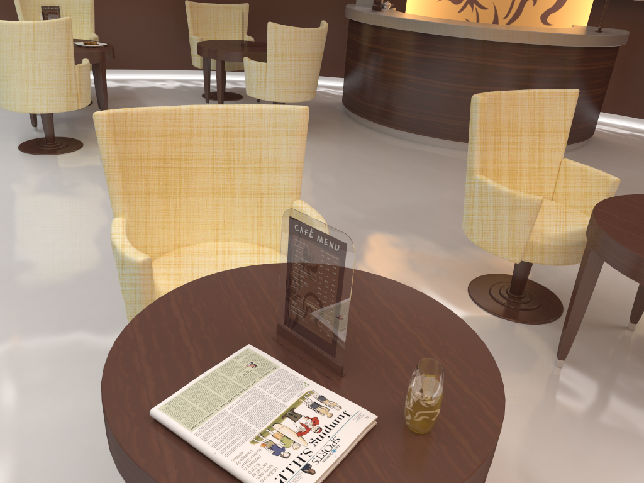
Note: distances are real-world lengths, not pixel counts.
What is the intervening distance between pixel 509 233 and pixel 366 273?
1.07 meters

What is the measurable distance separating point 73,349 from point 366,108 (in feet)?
13.5

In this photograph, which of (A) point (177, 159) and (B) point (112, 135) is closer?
(B) point (112, 135)

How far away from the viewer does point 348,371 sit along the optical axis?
4.02ft

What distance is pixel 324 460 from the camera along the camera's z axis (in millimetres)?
970

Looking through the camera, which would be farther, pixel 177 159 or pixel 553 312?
pixel 553 312

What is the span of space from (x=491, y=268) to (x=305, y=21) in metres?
5.32

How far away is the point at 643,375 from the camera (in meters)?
2.39

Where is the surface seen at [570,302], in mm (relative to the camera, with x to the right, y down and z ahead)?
(1018, 251, 2283)

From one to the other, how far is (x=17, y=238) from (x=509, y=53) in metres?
4.07

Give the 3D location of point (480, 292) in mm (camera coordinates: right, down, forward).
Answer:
(825, 266, 2898)

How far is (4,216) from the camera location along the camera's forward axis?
3.32 metres

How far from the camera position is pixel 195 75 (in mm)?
7512

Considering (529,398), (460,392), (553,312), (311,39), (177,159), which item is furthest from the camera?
(311,39)

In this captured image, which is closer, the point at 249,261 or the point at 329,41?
the point at 249,261

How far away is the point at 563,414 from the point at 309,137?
371 cm

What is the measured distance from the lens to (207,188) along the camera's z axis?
2.13 metres

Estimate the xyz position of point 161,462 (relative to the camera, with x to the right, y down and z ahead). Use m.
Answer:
(-0.28, 0.39, 0.97)

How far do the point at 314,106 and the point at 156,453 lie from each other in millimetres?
5807

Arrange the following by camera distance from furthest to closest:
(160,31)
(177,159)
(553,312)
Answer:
(160,31) → (553,312) → (177,159)

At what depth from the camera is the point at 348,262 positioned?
1.09 m

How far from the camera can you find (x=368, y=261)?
3.14m

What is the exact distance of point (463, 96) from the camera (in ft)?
16.5
